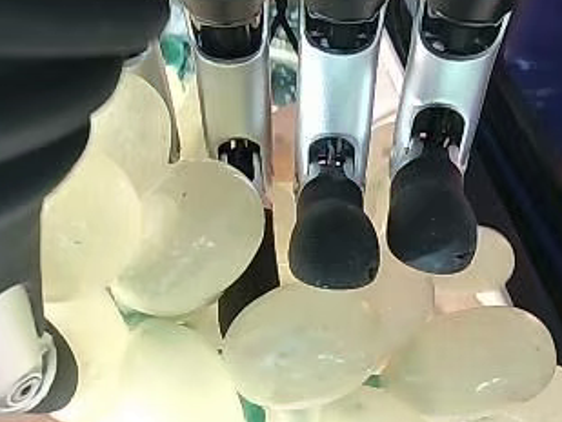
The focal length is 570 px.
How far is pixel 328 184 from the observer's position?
12.3 centimetres

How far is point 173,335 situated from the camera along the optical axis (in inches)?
4.83

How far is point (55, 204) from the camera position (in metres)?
0.096

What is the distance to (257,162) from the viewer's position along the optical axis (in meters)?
0.136

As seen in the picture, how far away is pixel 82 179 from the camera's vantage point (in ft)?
0.333

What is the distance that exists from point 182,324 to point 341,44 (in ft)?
0.216

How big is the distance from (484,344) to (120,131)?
90mm

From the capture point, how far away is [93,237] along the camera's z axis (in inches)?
4.04

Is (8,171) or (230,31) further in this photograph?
(230,31)

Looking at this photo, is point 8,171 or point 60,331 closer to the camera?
point 8,171

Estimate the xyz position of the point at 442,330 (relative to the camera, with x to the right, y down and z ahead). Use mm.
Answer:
(38, 27, 129)

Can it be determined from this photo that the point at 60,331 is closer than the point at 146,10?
No

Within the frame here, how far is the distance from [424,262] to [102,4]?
2.94 inches

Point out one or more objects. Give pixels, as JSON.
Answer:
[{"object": "grapes", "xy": [302, 337]}]

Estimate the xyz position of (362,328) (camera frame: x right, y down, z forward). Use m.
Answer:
(0.018, 0.025, 0.118)

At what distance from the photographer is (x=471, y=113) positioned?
123 mm

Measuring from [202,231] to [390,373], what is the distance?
0.179ft

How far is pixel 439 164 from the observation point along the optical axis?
0.399 ft
